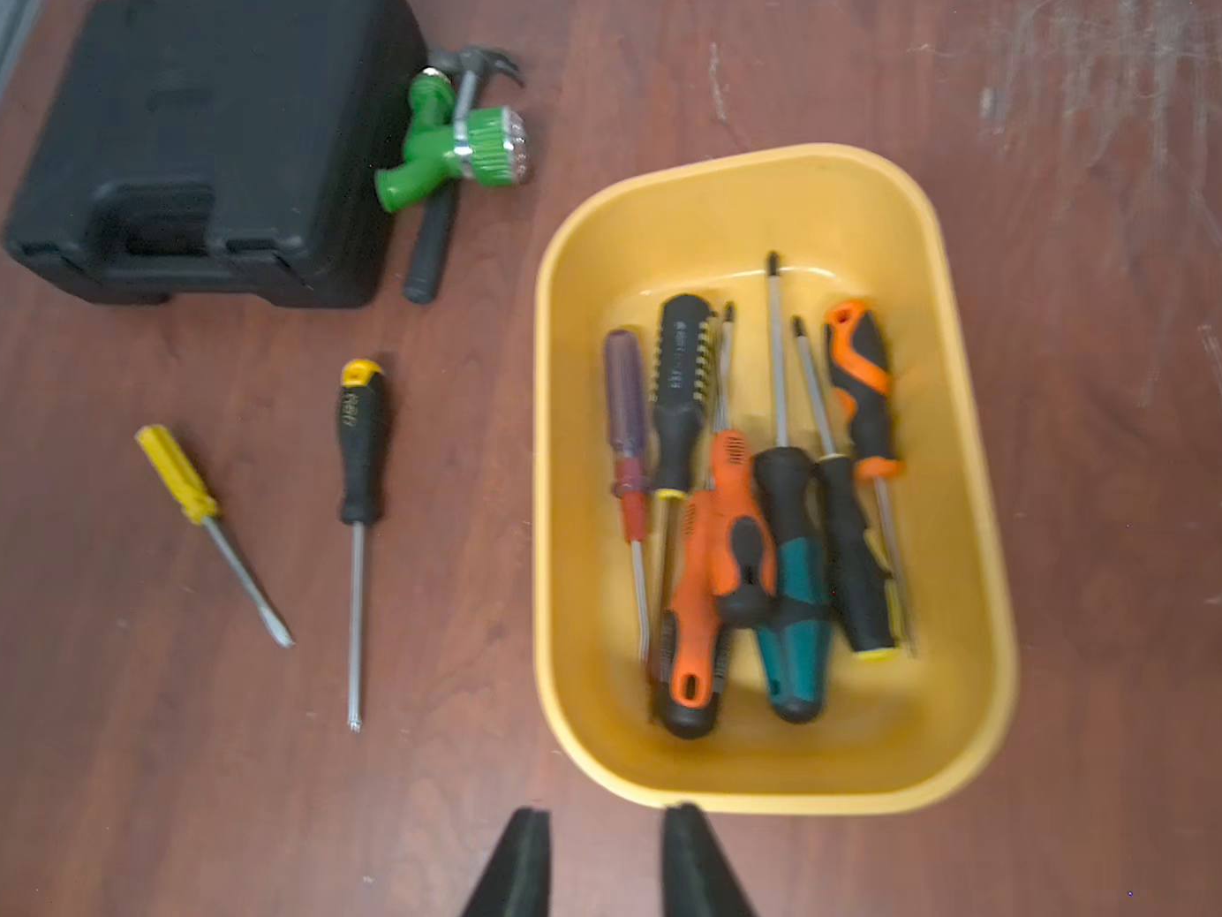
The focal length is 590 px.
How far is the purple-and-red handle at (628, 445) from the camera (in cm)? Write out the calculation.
True span ≈ 10.1 cm
Edges: (621, 329), (635, 540)
Span in pixels = √((635 - 621)² + (540 - 329)²) = 211 px
Depth = focal length · true span / span in pixels = 590 · 10.1 / 211 = 28.2 cm
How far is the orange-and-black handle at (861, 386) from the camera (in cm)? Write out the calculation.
True span ≈ 7.3 cm
Edges: (850, 301), (872, 467)
Span in pixels = √((872 - 850)² + (467 - 301)²) = 167 px
Depth = focal length · true span / span in pixels = 590 · 7.3 / 167 = 25.8 cm
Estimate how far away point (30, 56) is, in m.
0.52
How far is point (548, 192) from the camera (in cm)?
35.9
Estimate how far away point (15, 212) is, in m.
0.37
